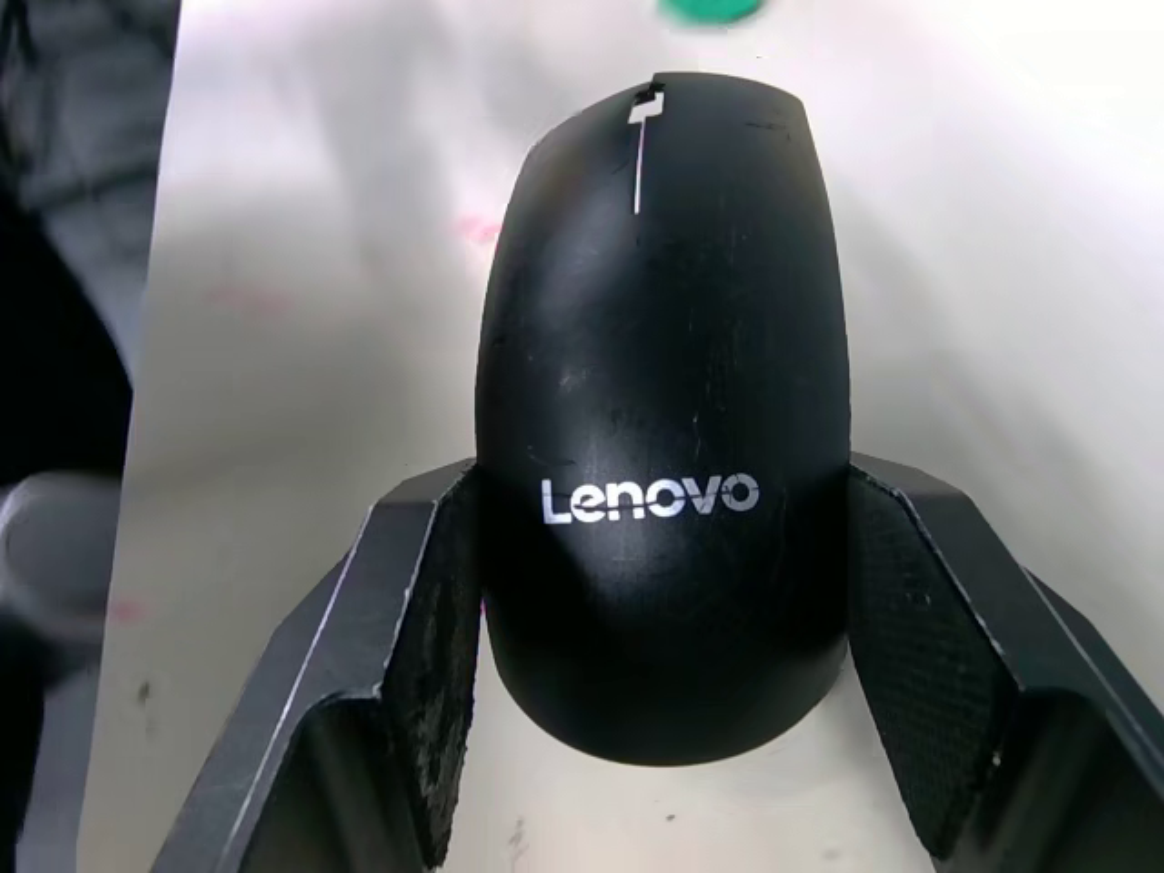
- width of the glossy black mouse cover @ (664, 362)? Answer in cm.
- Approximately 4.8 cm.
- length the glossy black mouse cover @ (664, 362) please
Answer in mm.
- Probably 96 mm.
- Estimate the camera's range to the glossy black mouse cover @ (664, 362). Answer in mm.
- 84 mm or so.
